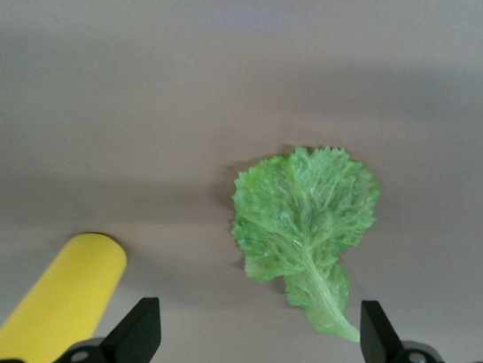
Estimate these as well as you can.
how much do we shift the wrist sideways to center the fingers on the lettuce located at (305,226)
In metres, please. 0.026 metres right
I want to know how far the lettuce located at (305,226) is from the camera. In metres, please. ~0.258 metres
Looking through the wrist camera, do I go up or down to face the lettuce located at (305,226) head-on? up
